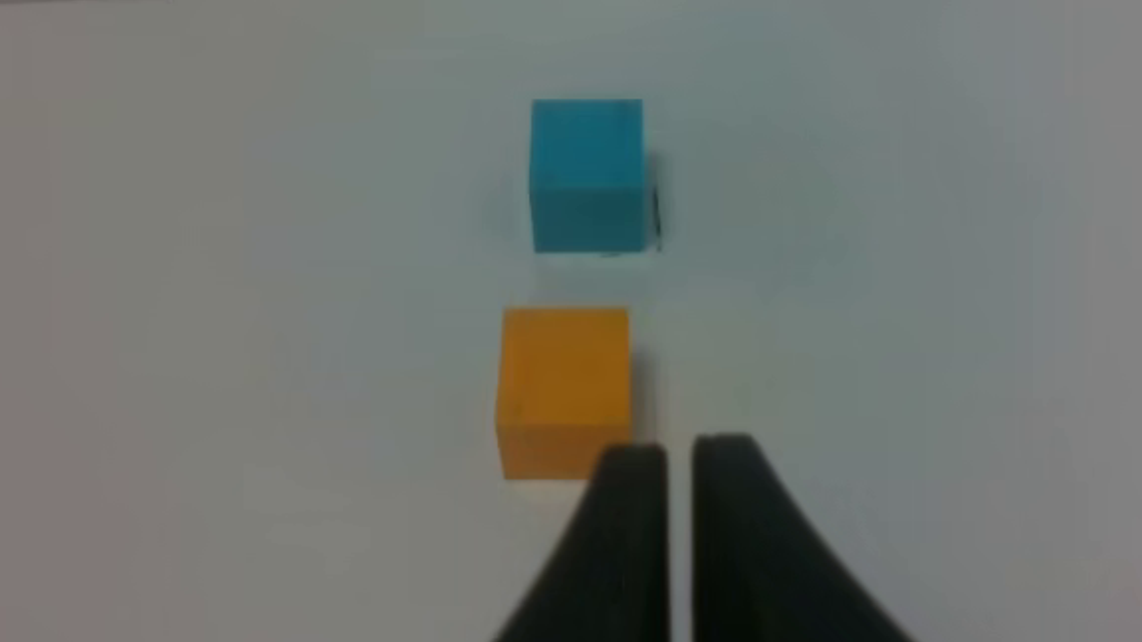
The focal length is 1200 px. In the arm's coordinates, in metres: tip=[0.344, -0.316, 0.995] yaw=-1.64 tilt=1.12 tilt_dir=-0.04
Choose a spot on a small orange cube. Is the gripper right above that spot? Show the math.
Small orange cube: pixel (566, 411)
Going straight down, the gripper lands: below the image
Error right in the image ≈ -0.025 m
Error up in the image ≈ 0.135 m
Image right, in the arm's axes = (cos(yaw), sin(yaw)) = (cos(-1.64), sin(-1.64)) = (-0.069, -0.998)
Image up, in the arm's axes = (-sin(yaw), cos(yaw)) = (0.998, -0.069)
Move = error right × image right + error up × image up = -0.025 × (-0.069, -0.998) + 0.135 × (0.998, -0.069) = (0.136, 0.016) m
New position = tip + move = (0.344, -0.316) + (0.136, 0.016) = (0.480, -0.300) m
Length of the move = √(0.136² + 0.016²) = 0.137 m
Lined up (within 0.02 m)? 0.137 ≥ 0.02, so no
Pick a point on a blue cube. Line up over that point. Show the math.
Blue cube: pixel (587, 169)
Going straight down, the gripper lands: below the image
Error right in the image ≈ -0.019 m
Error up in the image ≈ 0.227 m
Image right, in the arm's axes = (cos(yaw), sin(yaw)) = (cos(-1.64), sin(-1.64)) = (-0.069, -0.998)
Image up, in the arm's axes = (-sin(yaw), cos(yaw)) = (0.998, -0.069)
Move = error right × image right + error up × image up = -0.019 × (-0.069, -0.998) + 0.227 × (0.998, -0.069) = (0.228, 0.003) m
New position = tip + move = (0.344, -0.316) + (0.228, 0.003) = (0.572, -0.313) m
Length of the move = √(0.228² + 0.003²) = 0.228 m
Lined up before moving (within 0.02 m)? 0.228 ≥ 0.02, so no
